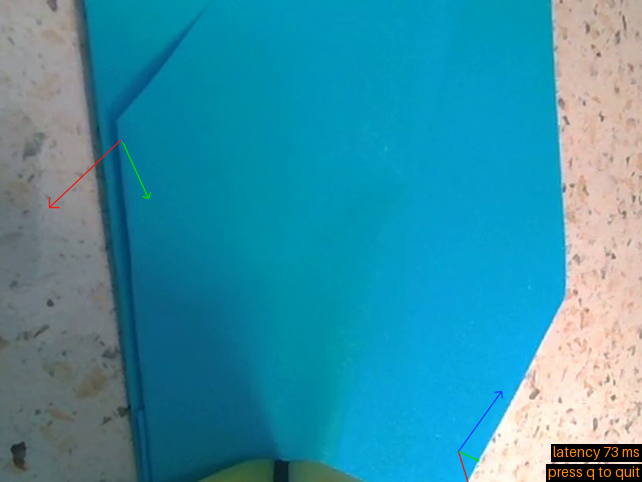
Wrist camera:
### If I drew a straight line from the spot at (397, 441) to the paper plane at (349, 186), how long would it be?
4.9 centimeters.

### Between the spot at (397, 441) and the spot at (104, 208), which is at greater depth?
The spot at (397, 441).

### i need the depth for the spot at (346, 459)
10.7 centimeters.

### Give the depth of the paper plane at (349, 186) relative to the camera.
10.5 centimeters.

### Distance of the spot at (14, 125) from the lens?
6.9 centimeters.

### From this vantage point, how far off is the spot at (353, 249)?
10.6 centimeters.

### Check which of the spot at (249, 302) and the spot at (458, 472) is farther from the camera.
The spot at (458, 472).

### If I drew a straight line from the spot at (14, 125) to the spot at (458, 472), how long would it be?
10.2 centimeters.

